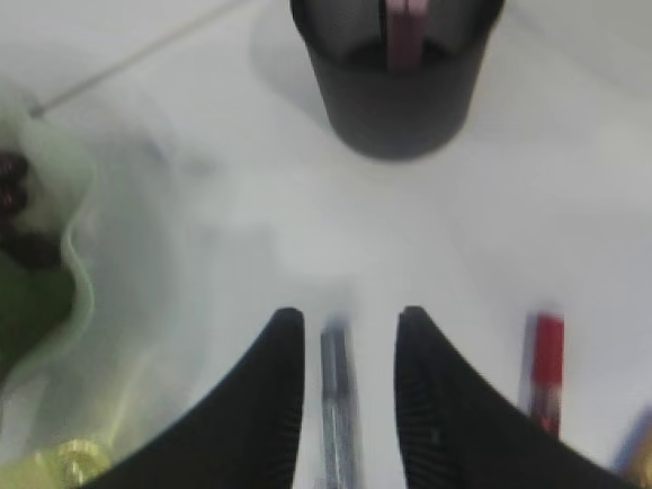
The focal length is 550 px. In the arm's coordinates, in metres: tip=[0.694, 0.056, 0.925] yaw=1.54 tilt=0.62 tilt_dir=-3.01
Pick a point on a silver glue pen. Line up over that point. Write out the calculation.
Silver glue pen: pixel (336, 399)
Spot straight below the gripper: (382, 349)
Error right in the picture ≈ -0.022 m
Error up in the picture ≈ -0.023 m
Picture right, in the arm's axes = (cos(yaw), sin(yaw)) = (cos(1.54), sin(1.54)) = (0.031, 1.000)
Picture up, in the arm's axes = (-sin(yaw), cos(yaw)) = (-1.000, 0.031)
Move = error right · picture right + error up · picture up = -0.022 · (0.031, 1.000) + (-0.023) · (-1.000, 0.031) = (0.022, -0.023) m
Target = tip + move = (0.694, 0.056) + (0.022, -0.023) = (0.716, 0.033) m
Distance to move = √(0.022² + (-0.023)²) = 0.032 m
Already lined up (within 0.02 m)? 0.032 ≥ 0.02, so no
